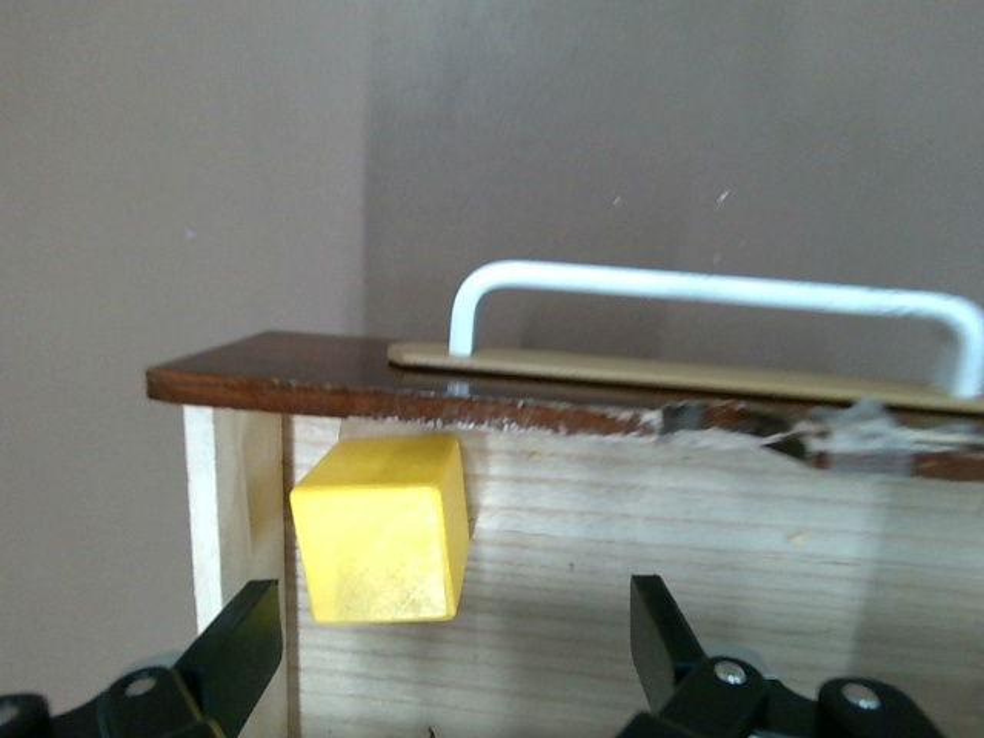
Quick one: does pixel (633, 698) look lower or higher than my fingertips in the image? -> Pixel (633, 698) is lower in the image.
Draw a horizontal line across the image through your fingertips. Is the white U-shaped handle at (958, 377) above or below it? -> The white U-shaped handle at (958, 377) appears above the fingertips in the image.
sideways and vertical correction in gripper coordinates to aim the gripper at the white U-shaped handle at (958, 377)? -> Shift 16.0 cm right and 5.4 cm up.
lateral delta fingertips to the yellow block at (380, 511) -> Around 2.5 cm left.
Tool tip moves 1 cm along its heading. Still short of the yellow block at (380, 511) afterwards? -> Yes.
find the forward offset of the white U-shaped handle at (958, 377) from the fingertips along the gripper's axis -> That'd be 3.1 cm.
